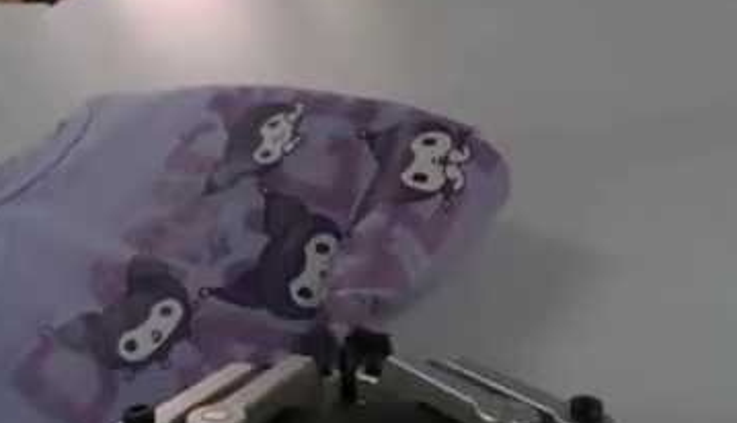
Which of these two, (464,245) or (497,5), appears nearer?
(464,245)

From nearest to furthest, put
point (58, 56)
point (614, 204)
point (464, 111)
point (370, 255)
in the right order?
point (370, 255) → point (614, 204) → point (464, 111) → point (58, 56)

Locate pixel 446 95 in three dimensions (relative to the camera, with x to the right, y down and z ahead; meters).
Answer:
(0.039, -0.059, 0.347)

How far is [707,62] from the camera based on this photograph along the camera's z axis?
0.31 meters

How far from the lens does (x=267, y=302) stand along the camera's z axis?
0.792ft

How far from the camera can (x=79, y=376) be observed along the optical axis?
236 millimetres

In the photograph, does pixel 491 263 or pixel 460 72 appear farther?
pixel 460 72

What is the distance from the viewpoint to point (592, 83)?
321 mm

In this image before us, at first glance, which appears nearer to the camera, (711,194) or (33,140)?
(711,194)

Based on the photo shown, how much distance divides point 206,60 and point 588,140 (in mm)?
280

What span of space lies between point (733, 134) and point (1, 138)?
0.44 meters

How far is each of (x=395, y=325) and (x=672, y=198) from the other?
0.364 feet

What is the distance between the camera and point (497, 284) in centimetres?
24.3

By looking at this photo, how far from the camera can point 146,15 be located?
579 millimetres

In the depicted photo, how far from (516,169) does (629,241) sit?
61 mm

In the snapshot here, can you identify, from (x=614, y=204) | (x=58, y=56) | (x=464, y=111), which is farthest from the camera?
(x=58, y=56)

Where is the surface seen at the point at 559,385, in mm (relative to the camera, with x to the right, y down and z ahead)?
(56, 51, 207)

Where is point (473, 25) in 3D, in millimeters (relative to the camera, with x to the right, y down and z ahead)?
(60, -107, 396)

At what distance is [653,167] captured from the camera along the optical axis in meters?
0.27

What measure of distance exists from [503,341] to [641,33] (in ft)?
0.65

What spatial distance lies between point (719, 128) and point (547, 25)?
0.13 metres

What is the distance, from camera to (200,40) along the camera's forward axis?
0.50 metres

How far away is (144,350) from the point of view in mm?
248
